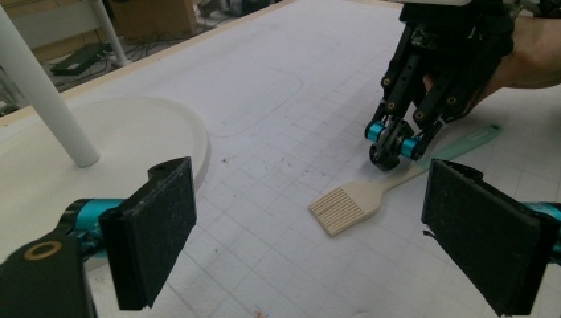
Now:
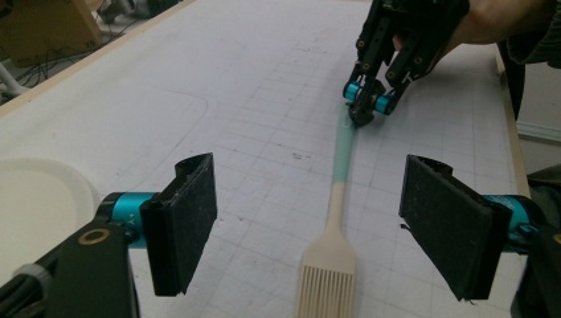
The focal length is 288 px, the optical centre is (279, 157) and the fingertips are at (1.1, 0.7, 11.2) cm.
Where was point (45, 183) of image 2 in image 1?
[171, 117]
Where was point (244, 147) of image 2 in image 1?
[332, 121]
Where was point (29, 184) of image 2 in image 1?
[160, 116]
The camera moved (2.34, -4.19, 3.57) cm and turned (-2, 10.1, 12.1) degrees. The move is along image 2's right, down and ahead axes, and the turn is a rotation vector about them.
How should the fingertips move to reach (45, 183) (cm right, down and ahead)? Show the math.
In image 1: (171, 117)
Lens distortion: small
With the camera's turn undone = (171, 117) rotated by (2, -10.1, -12.1) degrees = (100, 134)
Parallax in x = 100 - 45 = 55 px
Pixels from centre = 100 - 279 = -179 px
Depth = (focal length · move right - pixels from centre · move ahead) / parallax = (288 · 2.34 - (-179) · 3.57) / 55 = (673.92 - (-639.03)) / 55 = 1312.95 / 55 = 23.9 cm
Right of the camera ≈ -19.7 cm
Down from the camera ≈ 2.2 cm
From the fingertips = (right, down, depth) - fingertips = (-19.7, 2.2, 23.9) - (1.1, 0.7, 11.2) = (-20.8, 1.5, 12.7) cm
Between the fingers? no
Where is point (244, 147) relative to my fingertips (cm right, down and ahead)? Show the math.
In image 1: (332, 121)
Lens distortion: small
With the camera's turn undone = (332, 121) rotated by (2, -10.1, -12.1) degrees = (272, 106)
Parallax in y = 106 - 147 = -41 px
Pixels from centre = 106 - 157 = -51 px
Depth = (focal length · move down - pixels from centre · move ahead) / parallax = (288 · (-4.19) - (-51) · 3.57) / (-41) = (-1206.72 - (-182.07)) / (-41) = -1024.65 / (-41) = 25.0 cm
Right of the camera = (x - centre x) · depth / focal length = (244 - 279) · 25.0 / 288 = -3.0 cm
Down from the camera = (y - centre y) · depth / focal length = (147 - 157) · 25.0 / 288 = -0.9 cm
From the fingertips = (right, down, depth) - fingertips = (-3.0, -0.9, 25.0) - (1.1, 0.7, 11.2) = (-4.1, -1.6, 13.8) cm
Between the fingers? no
